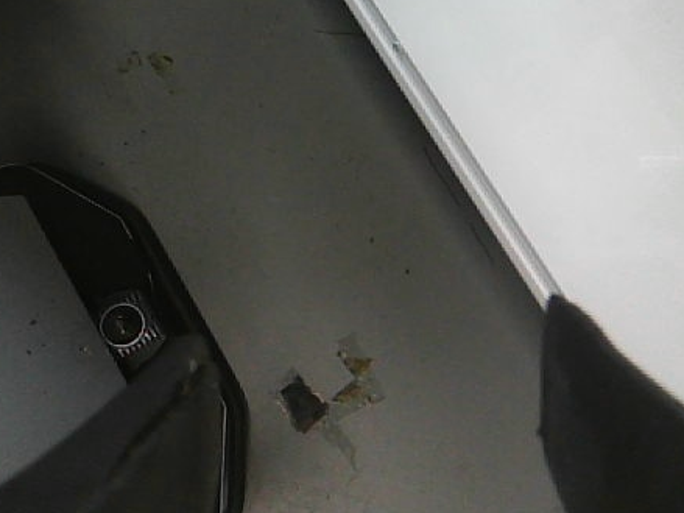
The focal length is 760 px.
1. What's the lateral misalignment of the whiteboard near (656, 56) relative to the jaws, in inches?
right 4.8
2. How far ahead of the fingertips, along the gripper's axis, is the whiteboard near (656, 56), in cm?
22.7
